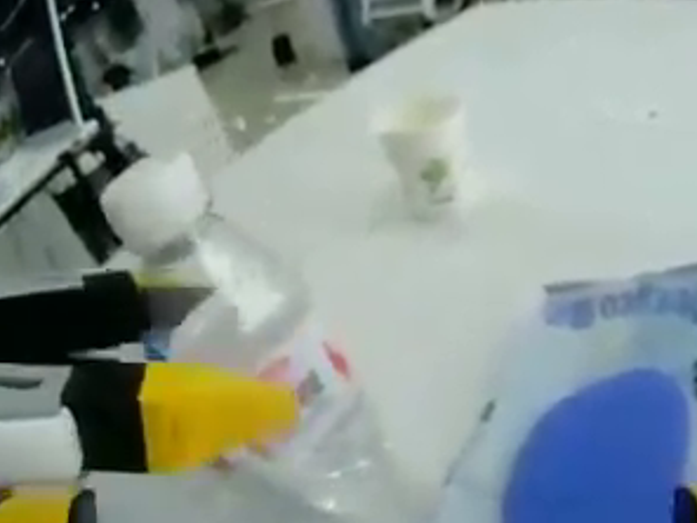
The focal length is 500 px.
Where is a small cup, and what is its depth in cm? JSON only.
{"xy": [425, 135], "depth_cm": 33.9}
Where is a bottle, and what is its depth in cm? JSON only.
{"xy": [253, 323], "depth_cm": 14.6}
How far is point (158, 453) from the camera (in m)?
0.116
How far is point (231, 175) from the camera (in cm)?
62.6
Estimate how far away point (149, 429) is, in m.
0.115
